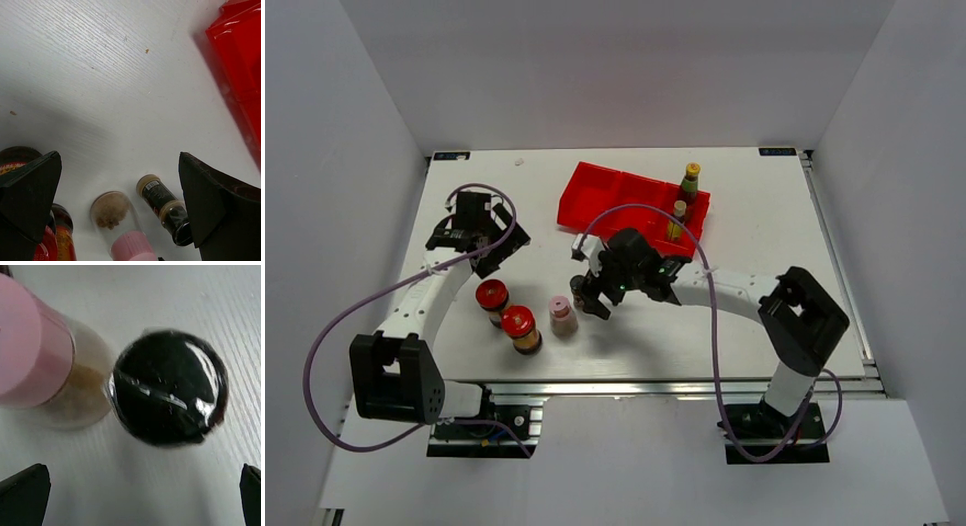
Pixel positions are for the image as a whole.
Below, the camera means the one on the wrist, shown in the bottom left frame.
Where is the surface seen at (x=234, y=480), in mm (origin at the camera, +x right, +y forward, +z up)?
(65, 214, -53)

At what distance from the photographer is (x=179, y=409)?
0.118 m

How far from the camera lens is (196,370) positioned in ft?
0.390

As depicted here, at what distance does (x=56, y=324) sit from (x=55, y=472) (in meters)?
0.119

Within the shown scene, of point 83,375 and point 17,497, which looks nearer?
point 17,497

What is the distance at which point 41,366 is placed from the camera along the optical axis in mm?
133

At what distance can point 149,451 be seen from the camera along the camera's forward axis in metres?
0.224

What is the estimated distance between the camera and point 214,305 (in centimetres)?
22.7

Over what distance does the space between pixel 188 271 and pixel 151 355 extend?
0.428ft

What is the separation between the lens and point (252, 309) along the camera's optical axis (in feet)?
0.730

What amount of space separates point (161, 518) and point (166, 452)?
42mm

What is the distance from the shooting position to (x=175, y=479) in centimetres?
21.9

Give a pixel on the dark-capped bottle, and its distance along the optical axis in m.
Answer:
(171, 389), 0.119 m

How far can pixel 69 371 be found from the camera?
0.158 m

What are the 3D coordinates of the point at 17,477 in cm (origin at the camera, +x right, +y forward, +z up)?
(-3.9, 12.4, -2.8)

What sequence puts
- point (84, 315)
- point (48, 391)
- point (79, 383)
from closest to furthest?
point (48, 391) < point (79, 383) < point (84, 315)

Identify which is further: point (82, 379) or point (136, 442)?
point (136, 442)

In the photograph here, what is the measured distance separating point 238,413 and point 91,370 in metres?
0.094
